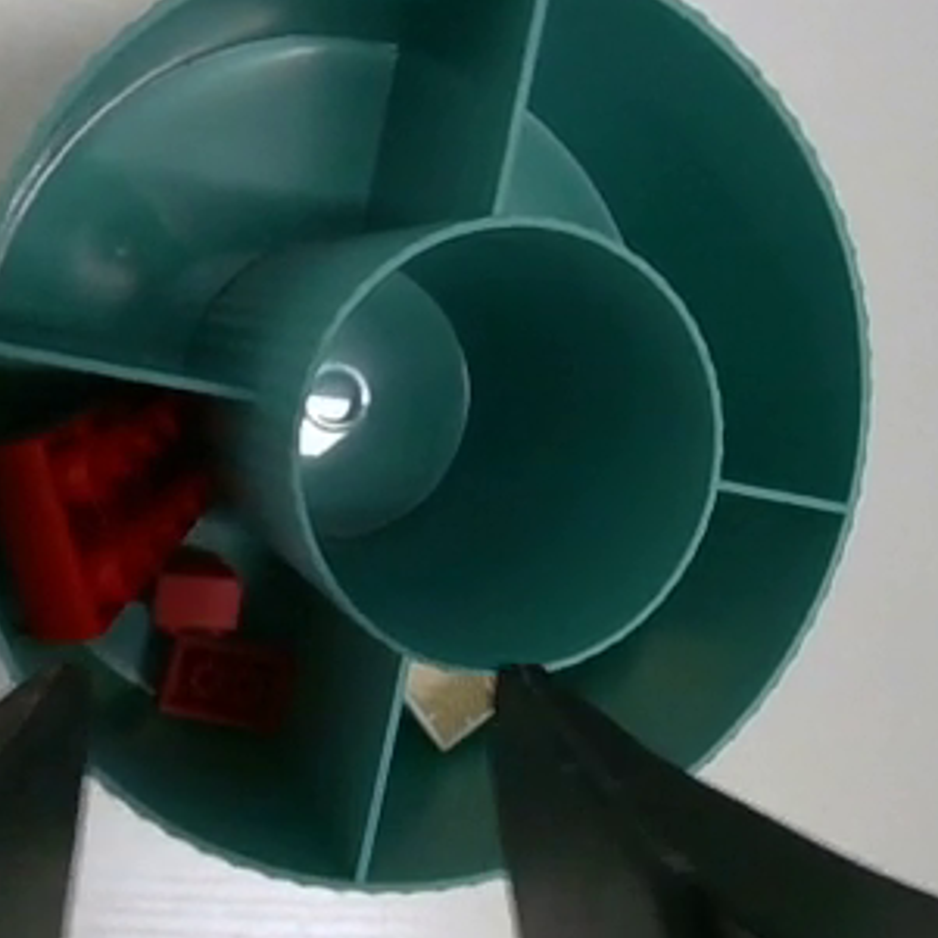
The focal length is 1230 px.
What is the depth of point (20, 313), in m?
0.226
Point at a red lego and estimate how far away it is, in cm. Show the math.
Pixel: (95, 497)
Edge pixels: (78, 415), (135, 596)
Apparent size = sqrt((135 - 78)**2 + (596 - 415)**2) = 190 px
Physical size ~ 3.0 cm
Depth = focal length * physical size / apparent size = 1230 * 3.0 / 190 = 19.4 cm
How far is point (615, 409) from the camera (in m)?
0.195
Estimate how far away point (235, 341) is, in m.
0.202
